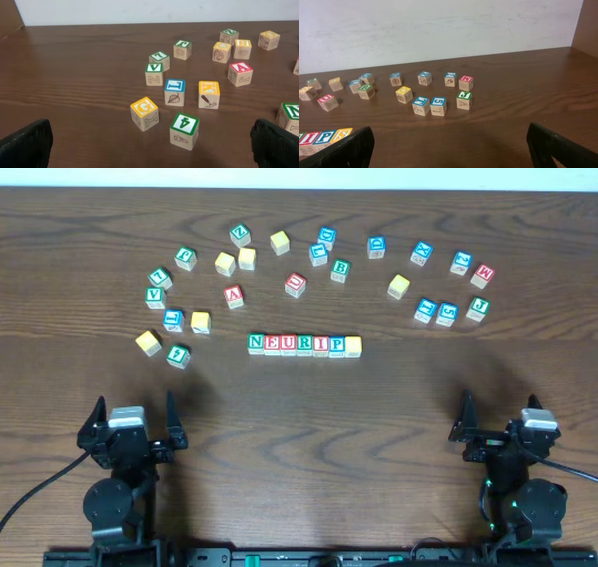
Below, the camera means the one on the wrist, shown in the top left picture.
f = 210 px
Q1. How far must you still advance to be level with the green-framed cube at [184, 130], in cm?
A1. 11.9 cm

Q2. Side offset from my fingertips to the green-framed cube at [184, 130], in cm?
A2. Right: 4.4 cm

